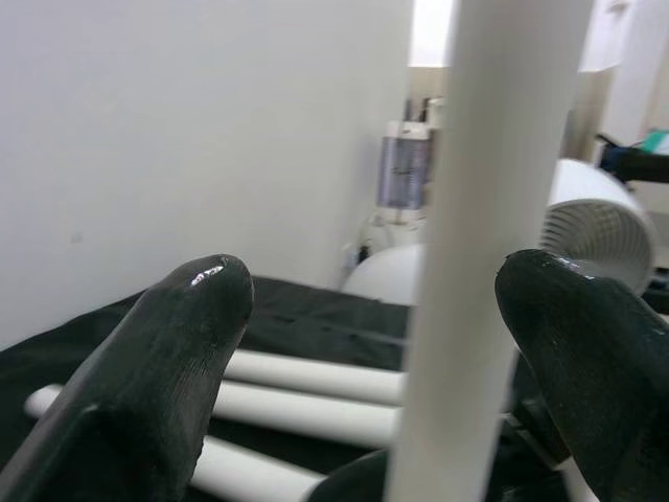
> What's the camera's distance to pixel x=206, y=404?
Roughly 7.4 cm from the viewpoint.
> Pixel x=557, y=115 and pixel x=587, y=466: which one is nearer to the camera?
Pixel x=587, y=466, I think.
> does pixel x=597, y=407 sit closer to the lens than pixel x=529, y=212 does
yep
